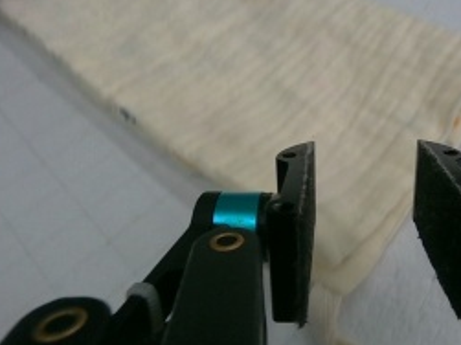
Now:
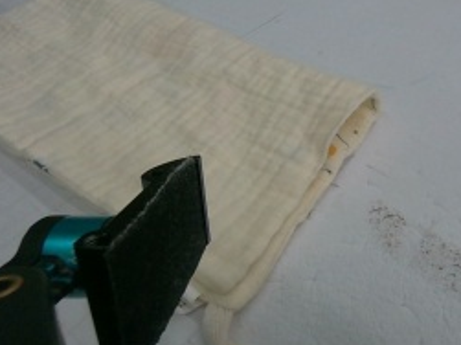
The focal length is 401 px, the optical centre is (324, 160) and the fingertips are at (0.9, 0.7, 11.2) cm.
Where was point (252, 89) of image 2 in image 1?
[358, 42]
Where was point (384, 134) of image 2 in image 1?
out of view
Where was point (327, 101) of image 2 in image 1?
[450, 62]
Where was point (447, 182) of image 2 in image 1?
out of view
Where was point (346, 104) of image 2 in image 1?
out of view
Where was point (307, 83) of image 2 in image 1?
[424, 39]
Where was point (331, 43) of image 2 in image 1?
out of view
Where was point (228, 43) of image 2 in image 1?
out of view
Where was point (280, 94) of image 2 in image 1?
[391, 50]
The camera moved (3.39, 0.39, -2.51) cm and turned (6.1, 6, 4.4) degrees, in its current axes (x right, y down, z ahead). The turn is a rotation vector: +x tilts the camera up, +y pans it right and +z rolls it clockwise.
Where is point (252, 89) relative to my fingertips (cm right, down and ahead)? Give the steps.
Same point in image 1: (358, 42)
Lens distortion: small
With the camera's turn undone = (358, 42) rotated by (-6.1, -6, -4.4) degrees = (308, 87)
Shift in x = 308 − 252 = 56 px
Pixels from centre = 308 − 324 = -16 px
Depth = (focal length × move right − pixels from centre × move ahead) / shift = (401 × 3.39 − (-16) × (-2.51)) / 56 = (1359.39 − 40.16) / 56 = 1319.23 / 56 = 23.6 cm
Right of the camera = (x − centre x) × depth / focal length = (252 − 324) × 23.6 / 401 = -4.2 cm
Down from the camera = (y − centre y) × depth / focal length = (89 − 160) × 23.6 / 401 = -4.2 cm
Offset = (right, down, depth) − fingertips = (-4.2, -4.2, 23.6) − (0.9, 0.7, 11.2) = (-5.1, -4.9, 12.4) cm
Between the fingers? no
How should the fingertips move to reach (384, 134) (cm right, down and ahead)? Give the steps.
Same point in image 1: out of view, so can't triangulate
Depth ≈ 22.8 cm
Right of the camera = (x − centre x) × depth / focal length = (384 − 324) × 22.8 / 401 = 3.4 cm
Down from the camera = (y − centre y) × depth / focal length = (134 − 160) × 22.8 / 401 = -1.5 cm
Offset = (right, down, depth) − fingertips = (3.4, -1.5, 22.8) − (0.9, 0.7, 11.2) = (2.5, -2.2, 11.6) cm
Between the fingers? no
